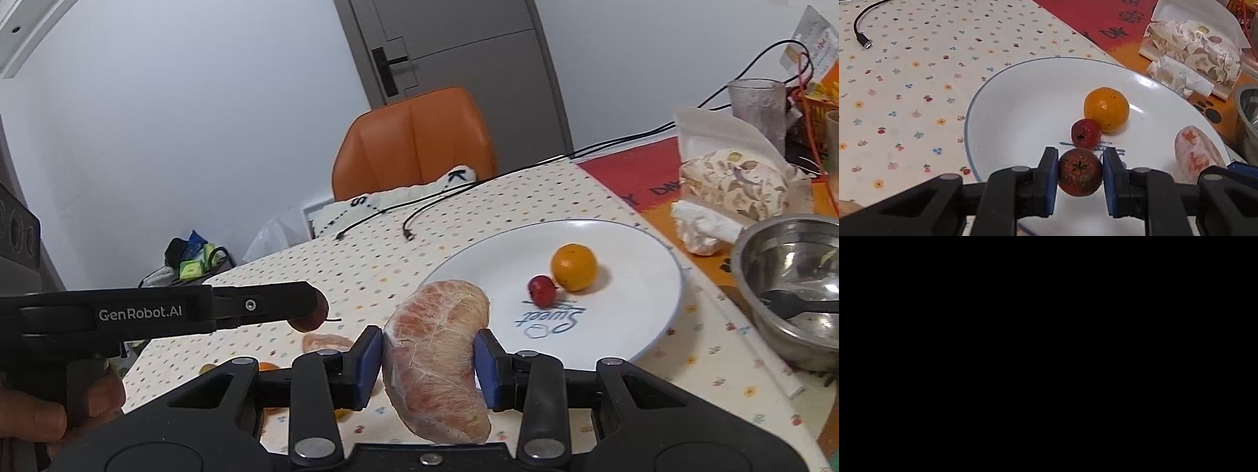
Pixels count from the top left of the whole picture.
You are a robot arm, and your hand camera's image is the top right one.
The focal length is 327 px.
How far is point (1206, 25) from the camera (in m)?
0.404
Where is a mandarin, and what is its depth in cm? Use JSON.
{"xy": [1106, 108], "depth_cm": 26.8}
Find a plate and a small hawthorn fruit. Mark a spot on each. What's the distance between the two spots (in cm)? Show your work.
Plate: pixel (1006, 118), depth: about 24.7 cm
Small hawthorn fruit: pixel (1086, 133), depth: about 25.1 cm
Difference across the image: about 6.3 cm
Depth difference = 25.1 - 24.7 = 0.4 cm
Straight-line distance = sqrt(difference across the image^2 + depth difference^2) = sqrt(6.3^2 + 0.4^2) = 6.3 cm
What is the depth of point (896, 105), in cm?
25.0
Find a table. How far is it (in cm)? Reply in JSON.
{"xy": [866, 92], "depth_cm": 24.9}
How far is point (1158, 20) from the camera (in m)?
0.422
